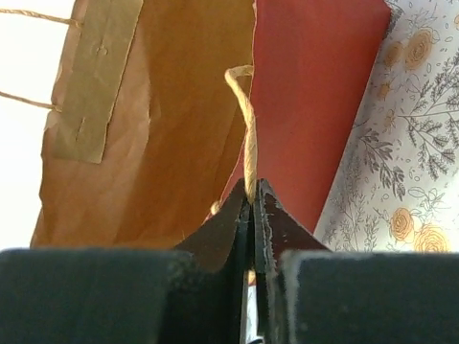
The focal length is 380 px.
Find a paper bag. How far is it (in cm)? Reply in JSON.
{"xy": [144, 133], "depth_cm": 33.6}
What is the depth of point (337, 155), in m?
0.422
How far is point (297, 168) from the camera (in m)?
0.353
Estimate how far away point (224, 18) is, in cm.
34.4
